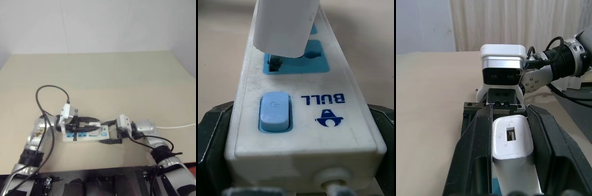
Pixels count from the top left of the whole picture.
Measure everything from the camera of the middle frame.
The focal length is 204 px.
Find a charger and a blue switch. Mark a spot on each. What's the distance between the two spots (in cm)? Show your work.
Charger: at (288, 4), depth ≈ 6.9 cm
Blue switch: at (273, 111), depth ≈ 7.3 cm
Gap across the image ≈ 3.7 cm
Depth gap = 7.3 - 6.9 = 0.4 cm
Distance = √(gap across the image² + depth gap²) = √(3.7² + 0.4²) = 3.7 cm
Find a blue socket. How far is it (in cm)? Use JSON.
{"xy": [312, 63], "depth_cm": 9.5}
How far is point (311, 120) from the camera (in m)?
0.073
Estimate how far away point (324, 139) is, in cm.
6.8
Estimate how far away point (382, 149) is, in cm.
6.4
